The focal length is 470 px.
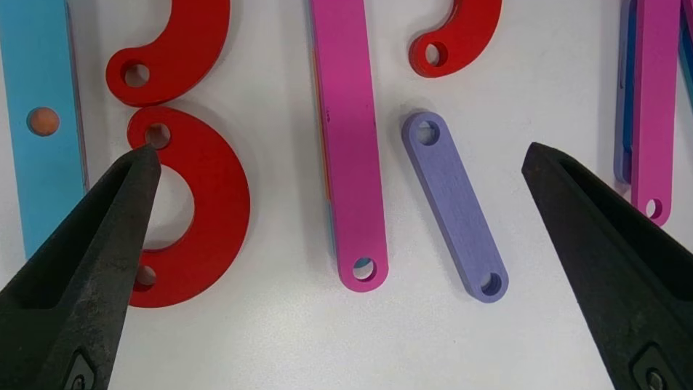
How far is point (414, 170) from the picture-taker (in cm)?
19.9

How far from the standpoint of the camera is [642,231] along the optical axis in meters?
0.091

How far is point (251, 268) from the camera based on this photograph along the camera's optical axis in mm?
182

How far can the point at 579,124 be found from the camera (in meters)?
0.223

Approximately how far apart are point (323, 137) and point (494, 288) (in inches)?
3.92

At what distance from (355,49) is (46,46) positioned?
106mm

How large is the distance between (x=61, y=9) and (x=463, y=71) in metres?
0.153

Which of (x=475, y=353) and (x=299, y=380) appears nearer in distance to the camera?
(x=299, y=380)

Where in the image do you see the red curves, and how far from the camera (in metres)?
(222, 204), 0.168 metres

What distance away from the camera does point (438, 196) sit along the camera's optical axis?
0.196 m

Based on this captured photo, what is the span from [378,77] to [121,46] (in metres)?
0.098

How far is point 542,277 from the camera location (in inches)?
8.82

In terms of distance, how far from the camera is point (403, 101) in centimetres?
19.4

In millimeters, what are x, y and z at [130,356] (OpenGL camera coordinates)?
(-81, -60, -171)

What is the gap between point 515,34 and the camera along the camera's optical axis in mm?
208

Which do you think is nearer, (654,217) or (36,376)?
(36,376)

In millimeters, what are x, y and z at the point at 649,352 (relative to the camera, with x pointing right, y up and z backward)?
(50, -26, -82)
